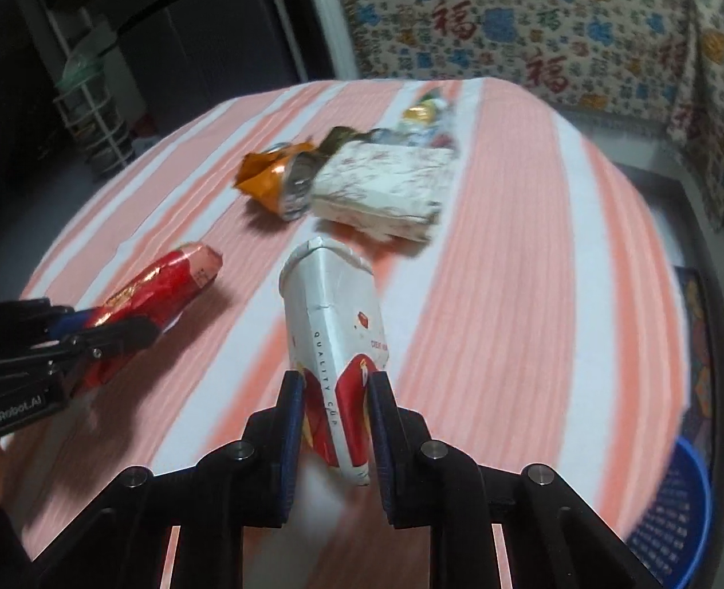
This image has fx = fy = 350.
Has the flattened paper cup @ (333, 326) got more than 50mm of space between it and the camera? yes
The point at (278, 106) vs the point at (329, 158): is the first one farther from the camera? yes
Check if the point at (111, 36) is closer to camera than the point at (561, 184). no
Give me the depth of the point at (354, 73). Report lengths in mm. 886
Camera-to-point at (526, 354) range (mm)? 161
